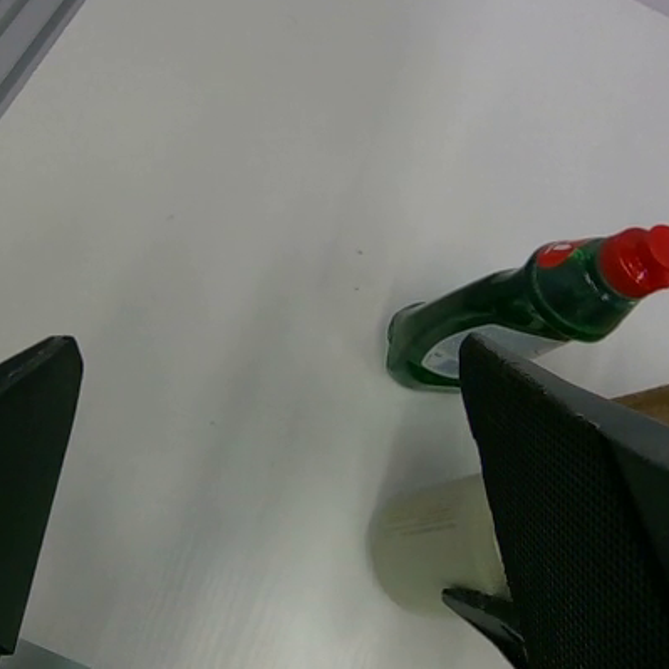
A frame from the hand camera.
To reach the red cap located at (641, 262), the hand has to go right.
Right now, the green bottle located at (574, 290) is 207 millimetres from the gripper tips.
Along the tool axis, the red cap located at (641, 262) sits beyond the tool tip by 99 millimetres.
